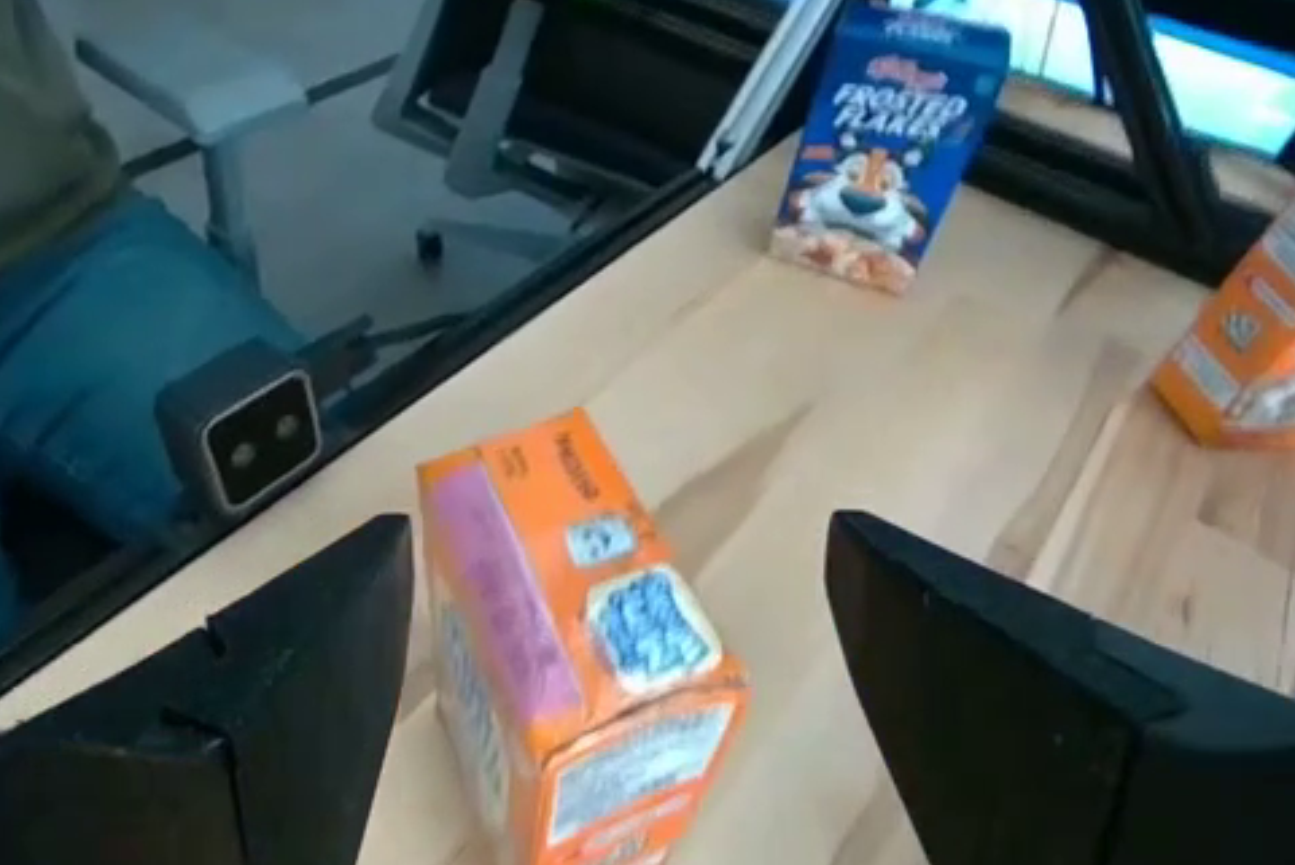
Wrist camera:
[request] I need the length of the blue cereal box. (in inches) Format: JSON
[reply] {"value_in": 5}
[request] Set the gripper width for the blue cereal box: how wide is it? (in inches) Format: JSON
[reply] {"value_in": 3}
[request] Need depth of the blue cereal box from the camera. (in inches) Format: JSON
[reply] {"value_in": 15}
